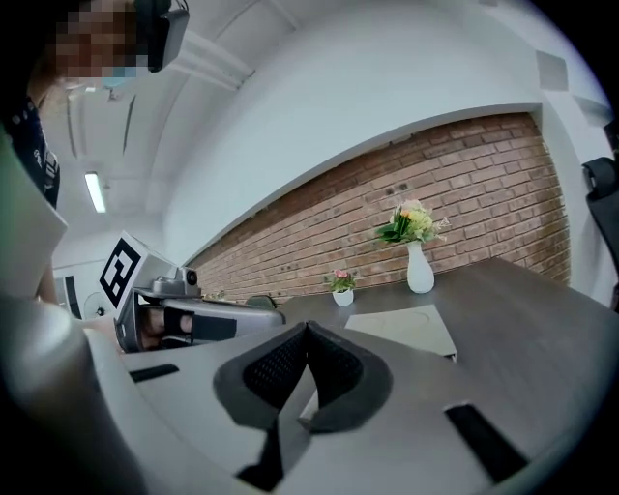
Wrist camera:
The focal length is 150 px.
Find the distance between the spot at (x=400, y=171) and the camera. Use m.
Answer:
0.589 m.
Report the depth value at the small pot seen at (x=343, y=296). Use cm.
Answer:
60.4 cm.
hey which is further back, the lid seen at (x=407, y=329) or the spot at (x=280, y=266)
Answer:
The spot at (x=280, y=266).
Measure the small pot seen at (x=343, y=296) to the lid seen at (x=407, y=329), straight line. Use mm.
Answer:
348 mm.
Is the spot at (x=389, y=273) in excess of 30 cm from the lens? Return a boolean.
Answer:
True
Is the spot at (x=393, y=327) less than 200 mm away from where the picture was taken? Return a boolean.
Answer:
False
